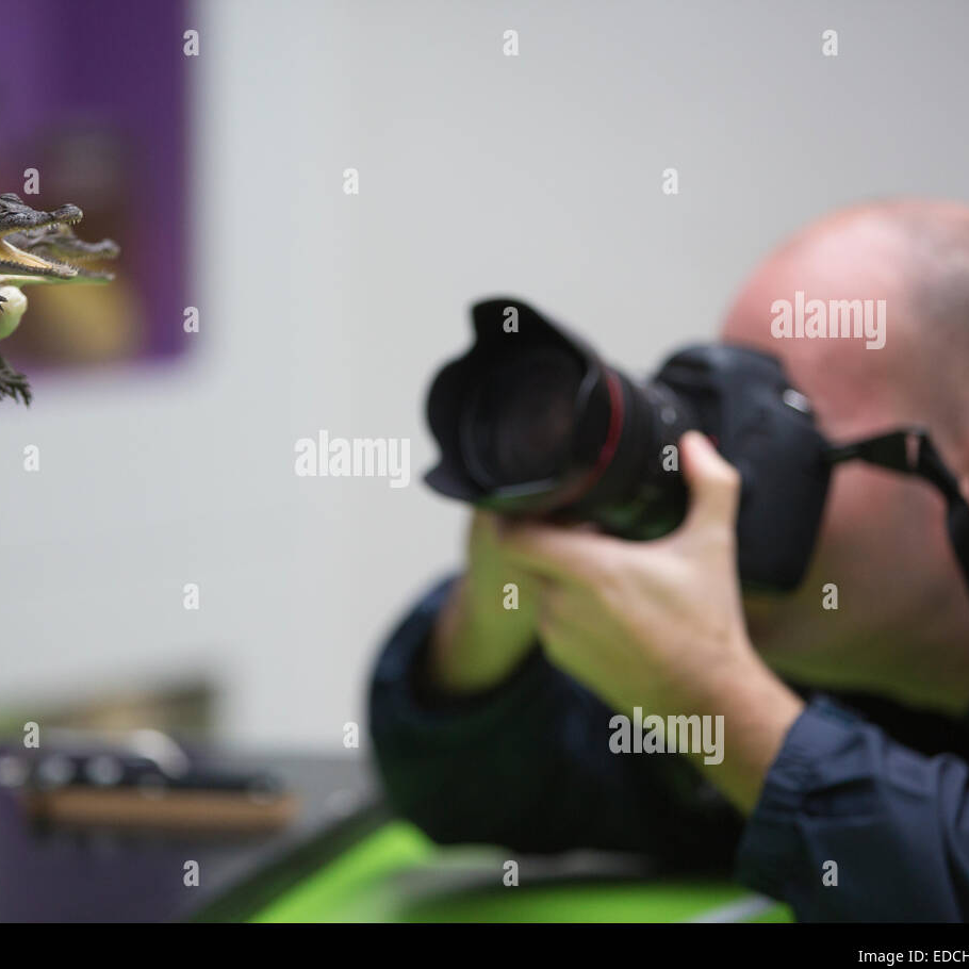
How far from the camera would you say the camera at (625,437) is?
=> 1.060 m from the camera.
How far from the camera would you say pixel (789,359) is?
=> 1.191 m from the camera.
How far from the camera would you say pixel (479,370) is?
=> 1.121 m from the camera.
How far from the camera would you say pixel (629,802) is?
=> 1.299 m from the camera.
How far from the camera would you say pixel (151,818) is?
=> 1.210 m from the camera.
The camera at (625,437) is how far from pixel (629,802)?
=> approx 0.331 m
